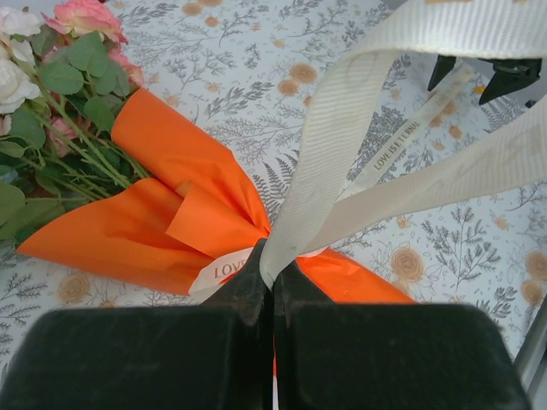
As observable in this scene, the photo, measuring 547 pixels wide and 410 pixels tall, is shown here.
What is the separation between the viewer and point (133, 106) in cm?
34.8

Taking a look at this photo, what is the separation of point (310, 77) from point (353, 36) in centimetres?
13.3

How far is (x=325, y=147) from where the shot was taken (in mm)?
78

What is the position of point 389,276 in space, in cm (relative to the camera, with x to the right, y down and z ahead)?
(13.1, 8.0, 38.1)

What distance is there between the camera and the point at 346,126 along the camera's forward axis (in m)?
0.08

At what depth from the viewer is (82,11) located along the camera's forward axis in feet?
1.09

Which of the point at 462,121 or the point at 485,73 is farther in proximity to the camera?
the point at 485,73

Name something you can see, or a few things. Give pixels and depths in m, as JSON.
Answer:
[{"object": "paper", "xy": [163, 214], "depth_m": 0.315}, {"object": "ribbon", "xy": [343, 127], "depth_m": 0.077}]

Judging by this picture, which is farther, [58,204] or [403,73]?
[403,73]

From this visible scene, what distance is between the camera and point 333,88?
70 millimetres

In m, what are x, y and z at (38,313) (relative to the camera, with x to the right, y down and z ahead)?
(-0.216, 0.100, 0.306)

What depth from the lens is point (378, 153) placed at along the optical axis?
455 millimetres

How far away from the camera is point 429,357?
3.1cm

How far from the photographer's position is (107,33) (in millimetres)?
336

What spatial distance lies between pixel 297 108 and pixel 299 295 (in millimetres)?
411

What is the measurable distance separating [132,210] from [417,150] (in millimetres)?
375

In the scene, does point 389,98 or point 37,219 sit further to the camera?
point 389,98

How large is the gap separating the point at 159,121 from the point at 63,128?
0.309 ft
